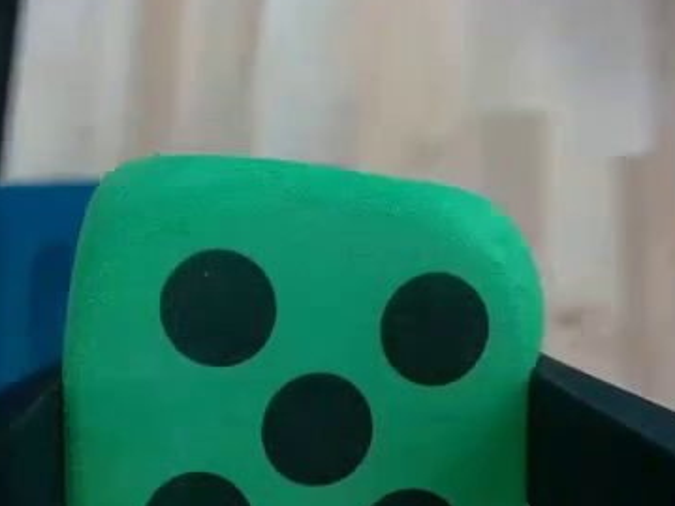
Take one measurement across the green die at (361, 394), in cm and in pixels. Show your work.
Physical span ≈ 7.0 cm
Edges: (67, 386), (526, 399)
Span in pixels = √((526 − 67)² + (399 − 386)²) = 459 px
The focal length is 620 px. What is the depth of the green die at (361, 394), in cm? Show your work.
Depth = focal length × physical span ÷ span in pixels = 620 × 7.0 ÷ 459 = 9.5 cm
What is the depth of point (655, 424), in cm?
7.5
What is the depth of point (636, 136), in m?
0.264
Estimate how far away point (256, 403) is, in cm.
9.0
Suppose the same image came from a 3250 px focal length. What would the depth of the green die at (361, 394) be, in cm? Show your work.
Depth = focal length × physical span ÷ span in pixels = 3250 × 7.0 ÷ 459 = 49.6 cm
